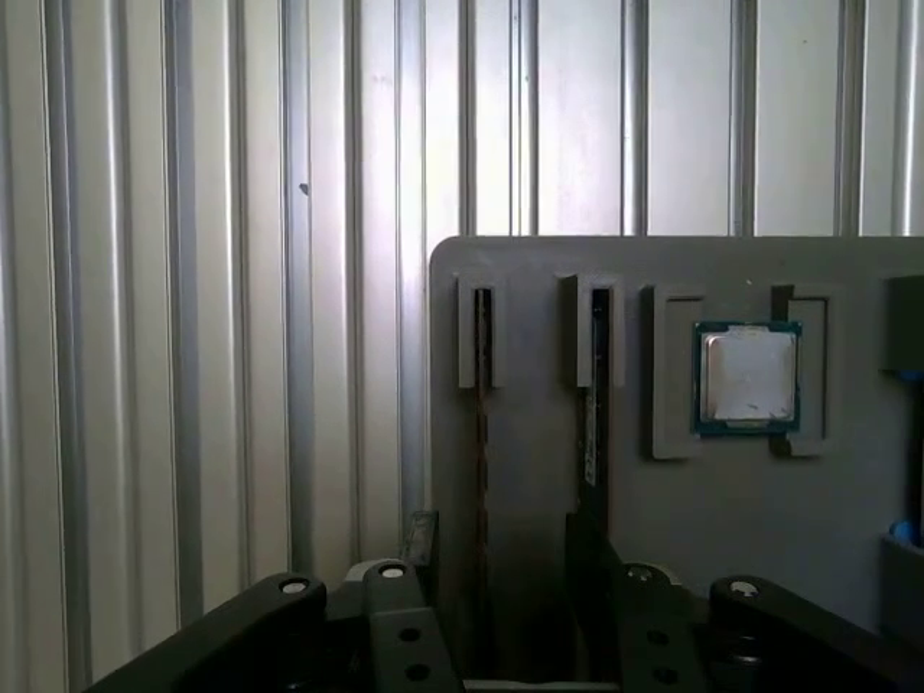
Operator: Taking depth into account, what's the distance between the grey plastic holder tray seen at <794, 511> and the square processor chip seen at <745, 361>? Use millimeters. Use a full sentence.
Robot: The square processor chip seen at <745, 361> lies at a distance from the grey plastic holder tray seen at <794, 511> of about 61 millimeters.
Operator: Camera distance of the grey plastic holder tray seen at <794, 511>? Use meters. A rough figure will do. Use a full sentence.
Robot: The grey plastic holder tray seen at <794, 511> is at a depth of 0.20 meters.
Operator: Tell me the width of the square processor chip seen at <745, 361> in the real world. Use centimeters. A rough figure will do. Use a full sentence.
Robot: To fit around the square processor chip seen at <745, 361>, the fingers should spread 3 centimeters.
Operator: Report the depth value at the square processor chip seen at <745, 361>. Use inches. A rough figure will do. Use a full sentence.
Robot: The range from the camera to the square processor chip seen at <745, 361> is 7 inches.
